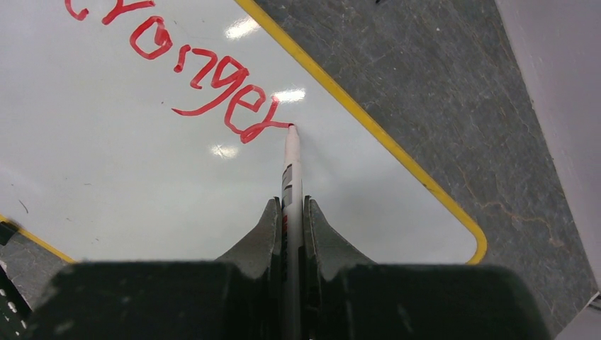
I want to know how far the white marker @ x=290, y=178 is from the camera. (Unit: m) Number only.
0.145
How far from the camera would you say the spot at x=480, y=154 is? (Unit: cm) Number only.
45.8
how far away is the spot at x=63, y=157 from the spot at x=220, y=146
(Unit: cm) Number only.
12.4
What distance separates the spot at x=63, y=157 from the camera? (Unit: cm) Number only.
22.0
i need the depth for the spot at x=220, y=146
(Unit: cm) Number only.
19.5
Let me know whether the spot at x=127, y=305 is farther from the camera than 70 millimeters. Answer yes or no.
no
